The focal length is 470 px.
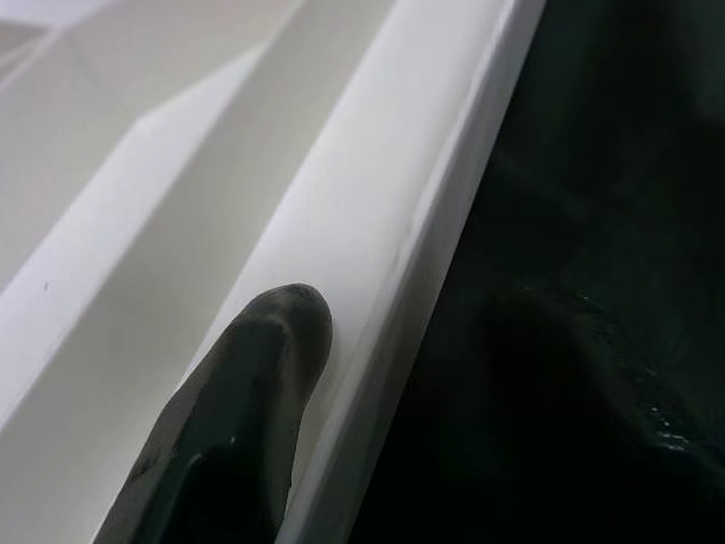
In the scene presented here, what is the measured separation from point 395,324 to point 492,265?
3.9 cm

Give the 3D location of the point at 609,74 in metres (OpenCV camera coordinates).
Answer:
(0.074, -0.060, 0.140)

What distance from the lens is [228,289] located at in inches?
5.27

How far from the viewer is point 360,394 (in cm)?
7.8

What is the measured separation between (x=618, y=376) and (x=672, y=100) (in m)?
0.105

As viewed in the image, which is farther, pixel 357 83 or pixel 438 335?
pixel 357 83

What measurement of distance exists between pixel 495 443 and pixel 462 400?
0.45 inches

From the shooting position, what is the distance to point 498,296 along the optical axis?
0.304ft

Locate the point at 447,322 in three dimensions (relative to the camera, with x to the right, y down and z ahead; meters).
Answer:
(0.020, 0.012, 0.109)

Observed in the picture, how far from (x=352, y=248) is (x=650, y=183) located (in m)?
0.079

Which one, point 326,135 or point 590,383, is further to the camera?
point 326,135

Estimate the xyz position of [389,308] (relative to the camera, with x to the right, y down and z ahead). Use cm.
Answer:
(0.5, 0.7, 8.5)

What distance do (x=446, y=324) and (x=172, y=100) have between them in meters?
0.148

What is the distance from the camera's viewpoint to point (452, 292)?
11.2cm

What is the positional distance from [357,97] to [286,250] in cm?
6.1

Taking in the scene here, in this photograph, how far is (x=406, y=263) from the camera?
0.302 feet

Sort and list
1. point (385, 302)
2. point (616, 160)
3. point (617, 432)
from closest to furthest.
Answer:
point (617, 432) < point (385, 302) < point (616, 160)

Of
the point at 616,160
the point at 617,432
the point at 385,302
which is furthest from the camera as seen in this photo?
the point at 616,160

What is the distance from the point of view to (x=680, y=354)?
9.6 centimetres

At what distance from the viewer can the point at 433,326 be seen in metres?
0.110

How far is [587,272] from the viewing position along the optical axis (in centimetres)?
11.3

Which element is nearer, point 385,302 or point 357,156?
point 385,302

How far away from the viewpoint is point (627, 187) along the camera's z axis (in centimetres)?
12.1
